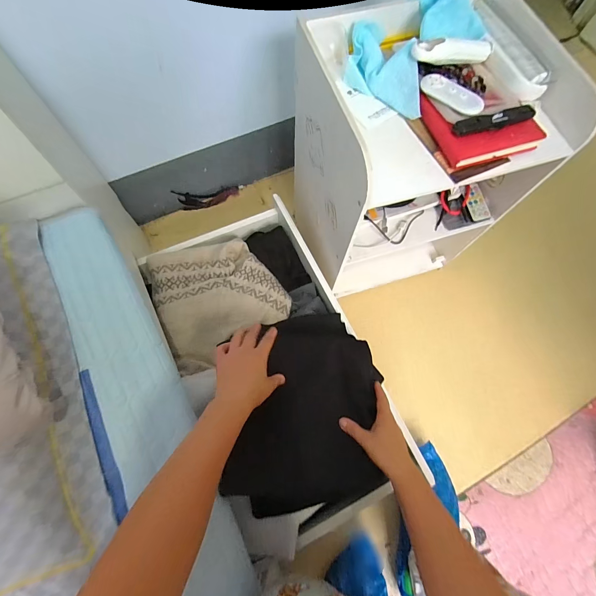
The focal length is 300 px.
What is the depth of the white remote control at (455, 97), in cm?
42.4
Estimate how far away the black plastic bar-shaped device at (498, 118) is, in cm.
41.4
